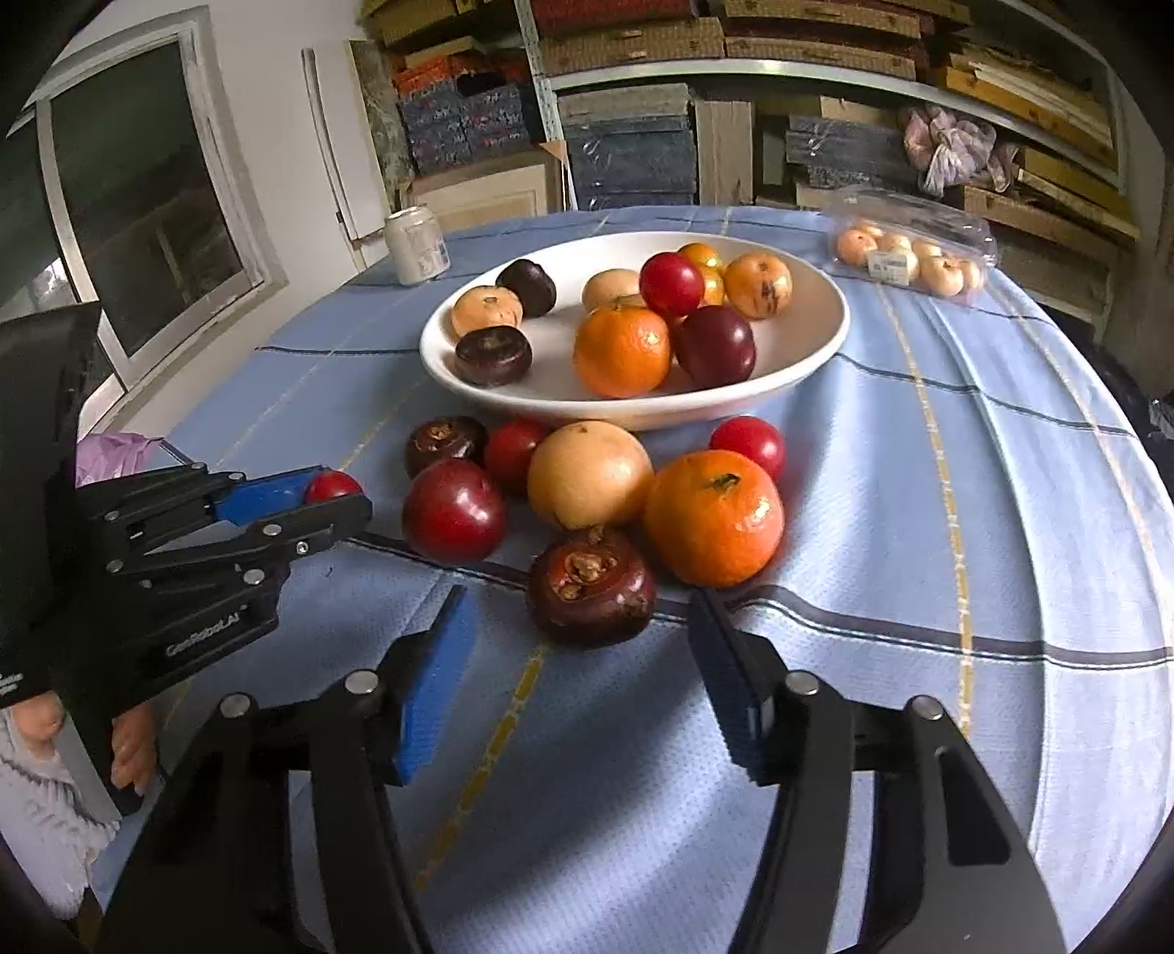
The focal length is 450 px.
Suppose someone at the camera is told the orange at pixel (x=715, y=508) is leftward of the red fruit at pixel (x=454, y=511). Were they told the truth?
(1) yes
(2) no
2
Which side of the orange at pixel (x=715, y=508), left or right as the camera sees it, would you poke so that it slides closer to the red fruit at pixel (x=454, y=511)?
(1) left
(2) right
2
